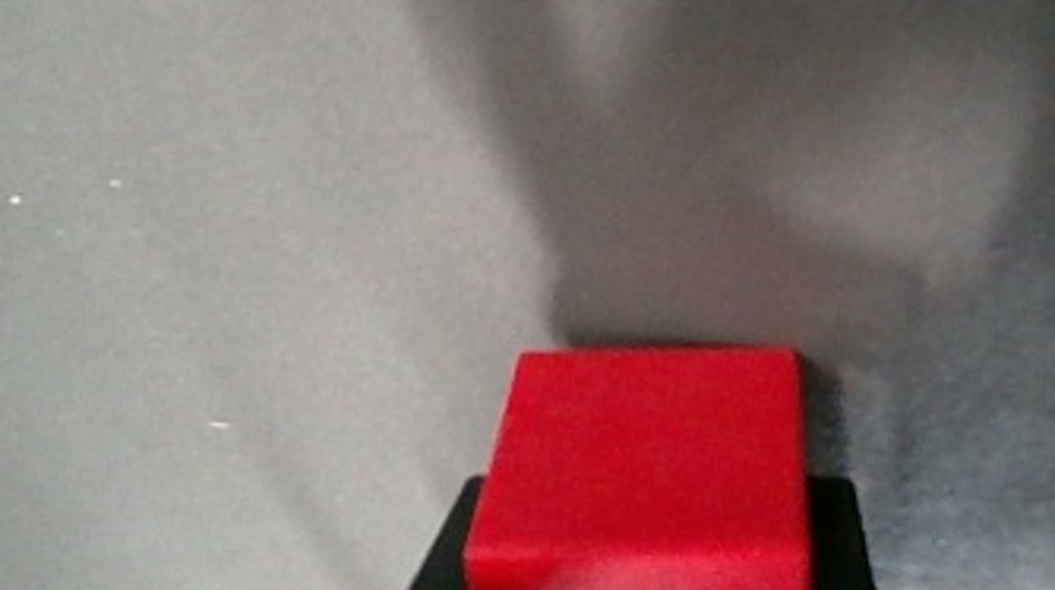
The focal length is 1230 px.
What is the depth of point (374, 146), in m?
0.149
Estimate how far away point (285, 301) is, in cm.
17.7
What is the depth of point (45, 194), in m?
0.176
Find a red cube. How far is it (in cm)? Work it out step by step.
Location: (642, 588)
Edges: (465, 566), (810, 566)
Apparent size = 810 - 465 = 345 px
Physical size ≈ 3.5 cm
Depth = focal length · physical size / apparent size = 1230 · 3.5 / 345 = 12.5 cm
